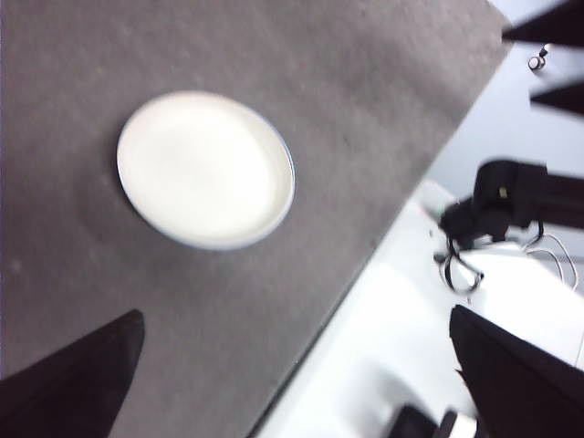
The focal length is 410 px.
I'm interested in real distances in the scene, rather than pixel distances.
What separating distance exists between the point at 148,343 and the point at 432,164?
469 millimetres

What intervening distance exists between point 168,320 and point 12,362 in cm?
14.1

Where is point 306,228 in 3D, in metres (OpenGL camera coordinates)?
(0.009, -0.012, -0.532)

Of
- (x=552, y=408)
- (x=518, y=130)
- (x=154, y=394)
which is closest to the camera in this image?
(x=552, y=408)

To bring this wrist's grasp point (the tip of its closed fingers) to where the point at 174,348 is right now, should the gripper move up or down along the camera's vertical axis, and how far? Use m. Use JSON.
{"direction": "down", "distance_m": 0.104}

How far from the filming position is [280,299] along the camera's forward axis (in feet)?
1.60

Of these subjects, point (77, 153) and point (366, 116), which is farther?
point (366, 116)

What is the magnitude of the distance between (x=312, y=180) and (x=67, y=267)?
30.6 centimetres

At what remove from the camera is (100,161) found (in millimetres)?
476

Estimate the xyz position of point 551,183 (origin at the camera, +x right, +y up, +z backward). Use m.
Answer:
(0.286, 0.040, -0.472)

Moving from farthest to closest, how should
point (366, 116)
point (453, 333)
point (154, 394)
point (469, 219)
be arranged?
point (366, 116) → point (469, 219) → point (154, 394) → point (453, 333)

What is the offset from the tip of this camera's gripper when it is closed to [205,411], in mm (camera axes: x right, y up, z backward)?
(-95, -165, -298)

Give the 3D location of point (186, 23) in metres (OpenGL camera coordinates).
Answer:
(-0.158, 0.276, -0.585)

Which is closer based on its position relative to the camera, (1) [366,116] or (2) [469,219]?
(2) [469,219]

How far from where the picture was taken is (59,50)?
508 mm

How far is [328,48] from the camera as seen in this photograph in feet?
2.15

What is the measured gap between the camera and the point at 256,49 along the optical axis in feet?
2.00

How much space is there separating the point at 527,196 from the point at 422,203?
0.500ft

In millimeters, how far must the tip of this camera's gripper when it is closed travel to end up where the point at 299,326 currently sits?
373

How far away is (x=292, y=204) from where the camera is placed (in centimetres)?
53.8

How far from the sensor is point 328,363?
1.564 feet

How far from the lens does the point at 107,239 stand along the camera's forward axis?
0.45 m

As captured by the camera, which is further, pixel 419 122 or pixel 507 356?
pixel 419 122

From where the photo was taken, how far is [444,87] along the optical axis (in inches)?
27.99

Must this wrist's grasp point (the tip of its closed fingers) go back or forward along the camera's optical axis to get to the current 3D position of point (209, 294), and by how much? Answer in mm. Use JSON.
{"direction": "forward", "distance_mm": 340}

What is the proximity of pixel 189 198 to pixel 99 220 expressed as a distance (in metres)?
0.10

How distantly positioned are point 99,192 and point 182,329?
177mm
